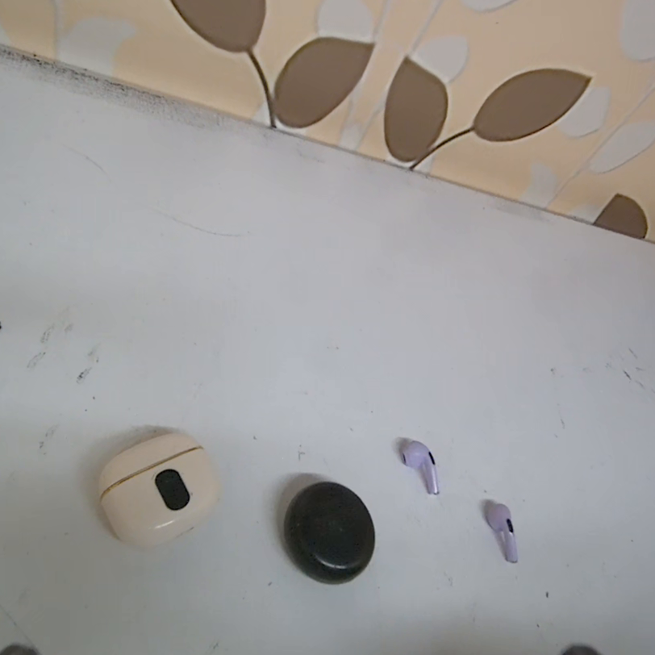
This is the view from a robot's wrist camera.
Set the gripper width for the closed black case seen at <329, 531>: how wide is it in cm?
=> 4.9 centimetres.
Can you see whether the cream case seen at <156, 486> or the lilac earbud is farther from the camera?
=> The lilac earbud.
